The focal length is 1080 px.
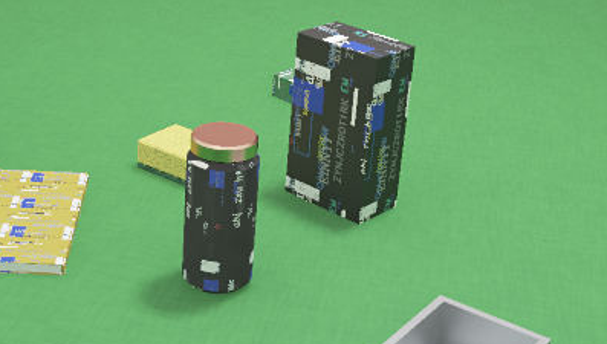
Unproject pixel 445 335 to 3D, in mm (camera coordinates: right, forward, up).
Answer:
(113, 874, -130)

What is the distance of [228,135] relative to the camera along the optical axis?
891 mm

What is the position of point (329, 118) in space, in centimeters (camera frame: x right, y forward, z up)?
(2.5, 105.3, 5.2)

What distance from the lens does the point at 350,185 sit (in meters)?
1.059

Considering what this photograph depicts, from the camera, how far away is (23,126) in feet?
4.004

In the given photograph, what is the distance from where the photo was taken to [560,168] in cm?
123.1

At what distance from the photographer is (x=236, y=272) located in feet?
3.015

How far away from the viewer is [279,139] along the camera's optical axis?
1.243 m

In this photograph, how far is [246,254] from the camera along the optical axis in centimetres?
92.0

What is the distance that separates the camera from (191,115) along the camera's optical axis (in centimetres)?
128.9
